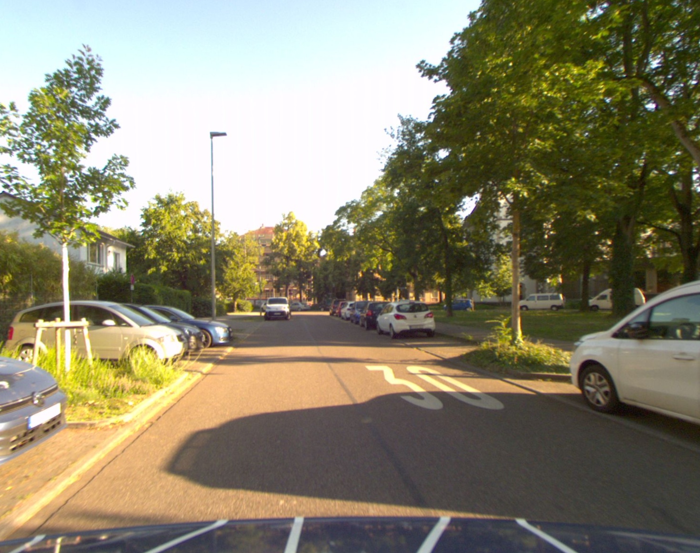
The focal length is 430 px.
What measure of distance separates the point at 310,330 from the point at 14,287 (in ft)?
42.5

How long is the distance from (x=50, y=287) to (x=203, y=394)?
11124 millimetres

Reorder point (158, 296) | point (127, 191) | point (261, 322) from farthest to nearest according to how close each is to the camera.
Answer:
1. point (261, 322)
2. point (158, 296)
3. point (127, 191)

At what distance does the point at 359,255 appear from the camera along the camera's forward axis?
2802 inches

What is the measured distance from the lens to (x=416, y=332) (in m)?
16.9

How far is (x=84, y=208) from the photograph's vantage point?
728 cm

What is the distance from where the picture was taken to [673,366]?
4948 millimetres

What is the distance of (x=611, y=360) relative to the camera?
19.3ft

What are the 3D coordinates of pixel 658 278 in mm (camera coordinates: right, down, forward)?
(38950, 480, 60767)

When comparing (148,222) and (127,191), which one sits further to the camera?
(148,222)

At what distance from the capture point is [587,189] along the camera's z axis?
1085 cm

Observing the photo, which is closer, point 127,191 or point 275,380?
point 127,191

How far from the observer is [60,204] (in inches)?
278

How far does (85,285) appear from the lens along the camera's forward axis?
683 inches

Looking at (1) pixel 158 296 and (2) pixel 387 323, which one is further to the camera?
(1) pixel 158 296

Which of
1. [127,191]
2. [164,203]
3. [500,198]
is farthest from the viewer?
[164,203]

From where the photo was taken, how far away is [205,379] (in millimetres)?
9115

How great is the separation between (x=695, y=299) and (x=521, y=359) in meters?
4.97

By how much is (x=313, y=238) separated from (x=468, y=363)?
229 ft

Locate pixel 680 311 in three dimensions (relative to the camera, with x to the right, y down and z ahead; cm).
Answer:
(349, 39, 509)

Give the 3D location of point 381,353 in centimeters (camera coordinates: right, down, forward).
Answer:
(86, 235, 1326)

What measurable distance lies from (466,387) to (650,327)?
11.4ft

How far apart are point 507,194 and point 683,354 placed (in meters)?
4.83
